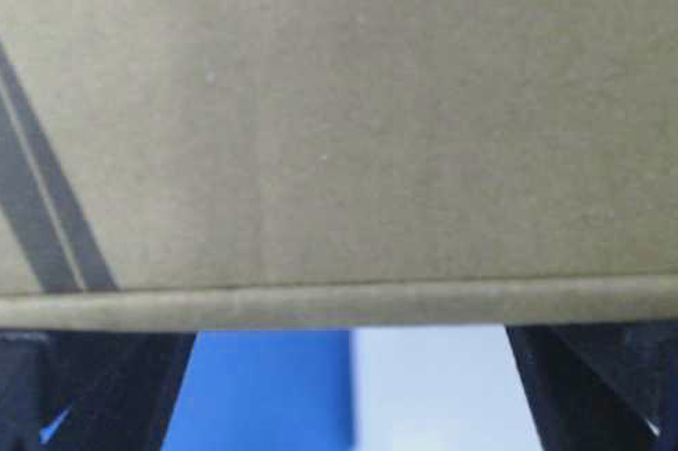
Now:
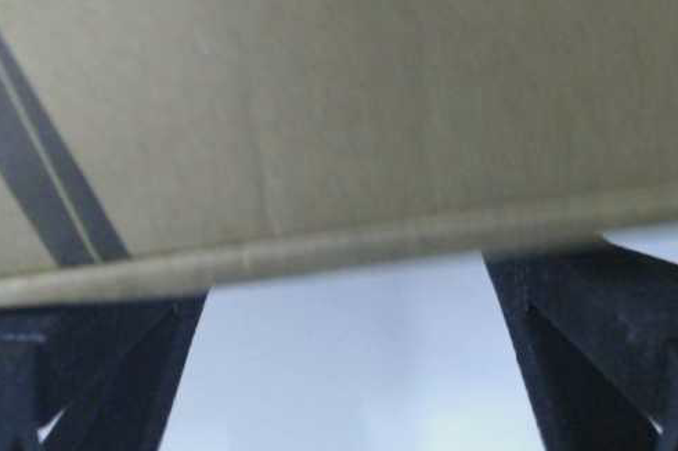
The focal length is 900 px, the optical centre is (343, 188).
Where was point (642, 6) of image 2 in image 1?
out of view
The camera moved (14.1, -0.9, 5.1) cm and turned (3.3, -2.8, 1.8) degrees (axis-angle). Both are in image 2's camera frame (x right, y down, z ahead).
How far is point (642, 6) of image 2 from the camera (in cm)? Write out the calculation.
In image 1: out of view, so can't triangulate
Estimated depth: about 8.1 cm
